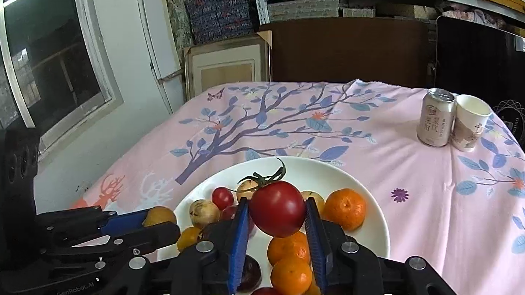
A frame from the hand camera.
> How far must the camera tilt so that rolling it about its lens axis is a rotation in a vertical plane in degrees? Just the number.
35
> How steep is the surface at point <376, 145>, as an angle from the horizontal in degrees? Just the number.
0
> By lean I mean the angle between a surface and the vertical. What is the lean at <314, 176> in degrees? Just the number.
50
